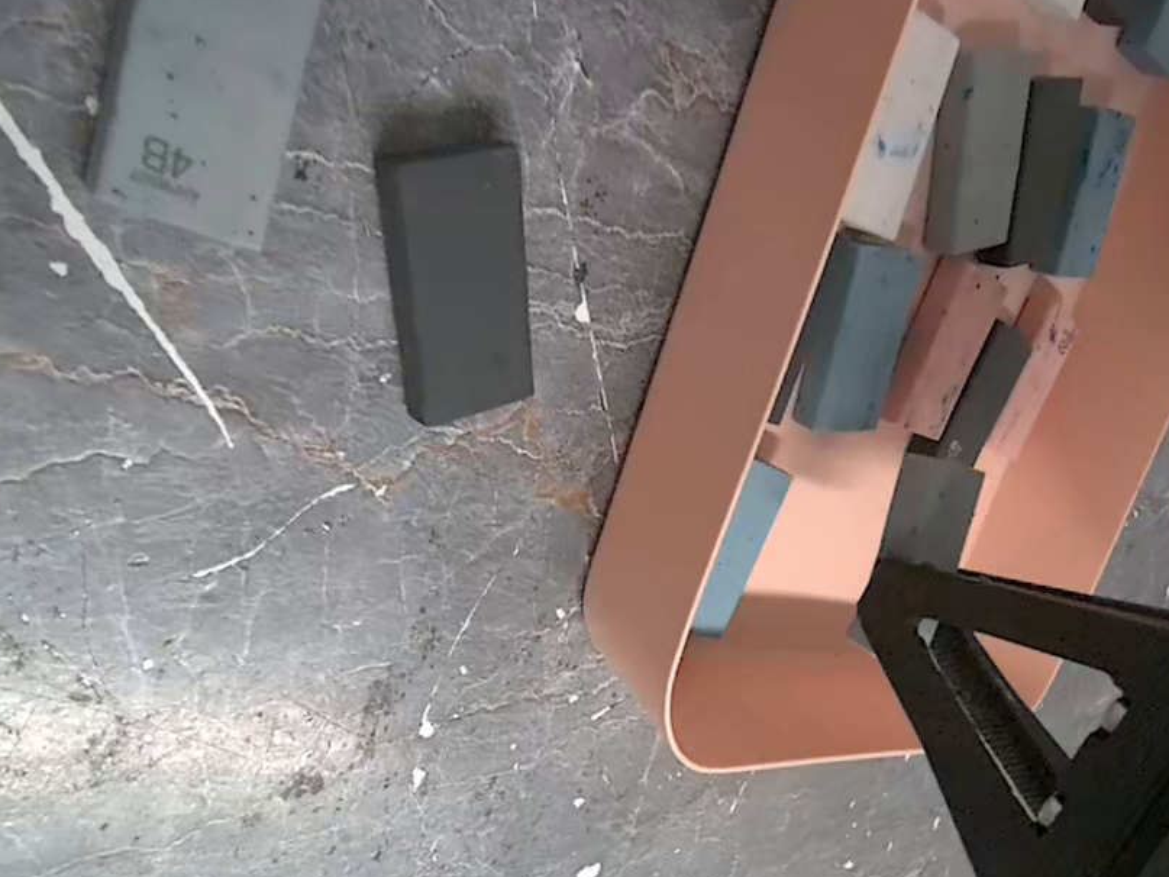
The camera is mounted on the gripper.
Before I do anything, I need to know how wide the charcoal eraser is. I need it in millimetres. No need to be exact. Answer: 25 mm or so.
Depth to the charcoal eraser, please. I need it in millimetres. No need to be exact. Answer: Roughly 176 mm.
